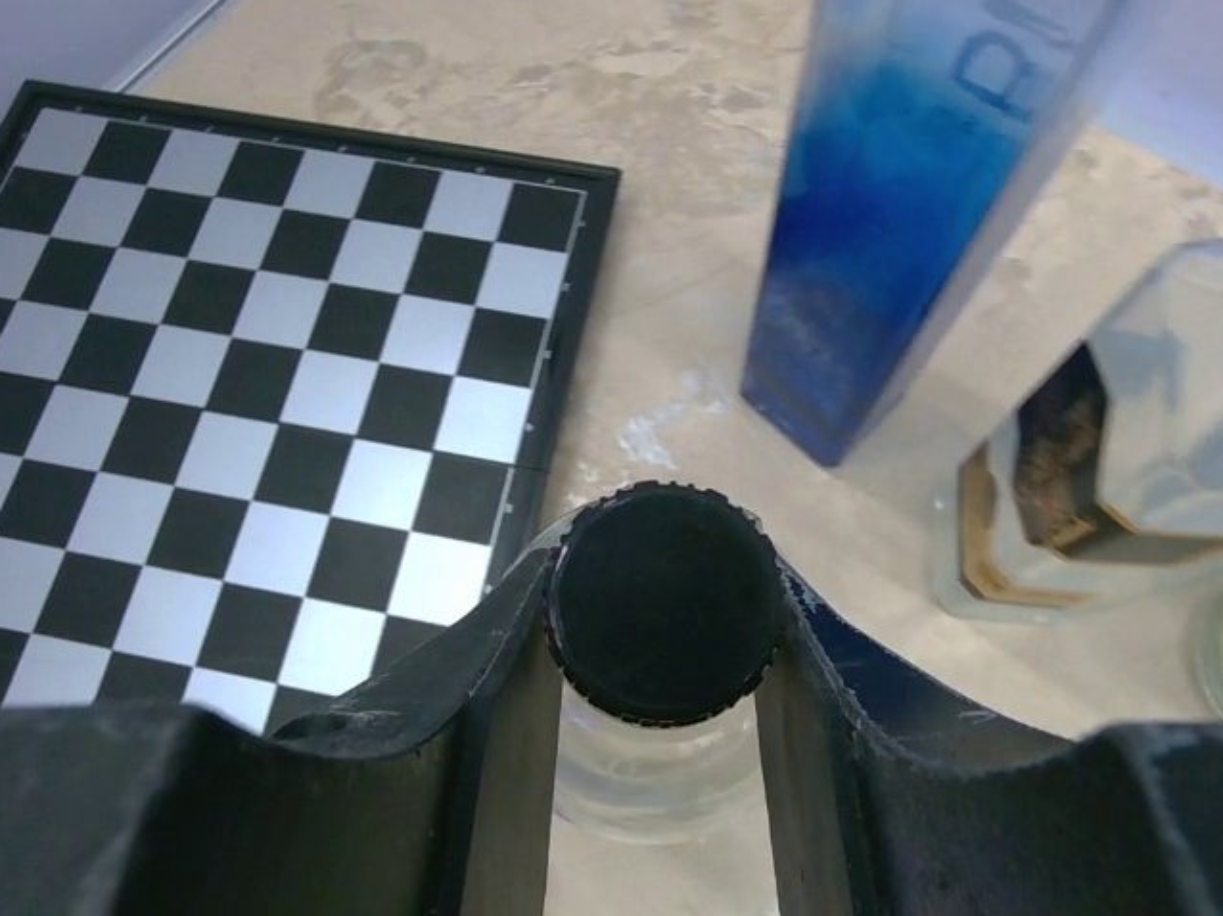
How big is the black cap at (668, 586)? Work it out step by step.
True span ~ 3.0 cm
Endpoints: (641, 724), (688, 489)
Apparent span = sqrt((688 - 641)**2 + (724 - 489)**2) = 240 px
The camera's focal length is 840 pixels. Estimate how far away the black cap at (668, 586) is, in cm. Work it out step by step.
Depth = focal length * true span / apparent span = 840 * 3.0 / 240 = 10.5 cm
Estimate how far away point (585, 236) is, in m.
0.394
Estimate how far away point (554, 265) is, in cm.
38.9
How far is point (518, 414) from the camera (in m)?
0.366
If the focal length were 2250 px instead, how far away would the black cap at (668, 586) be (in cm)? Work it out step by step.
Depth = focal length * true span / apparent span = 2250 * 3.0 / 240 = 28.1 cm
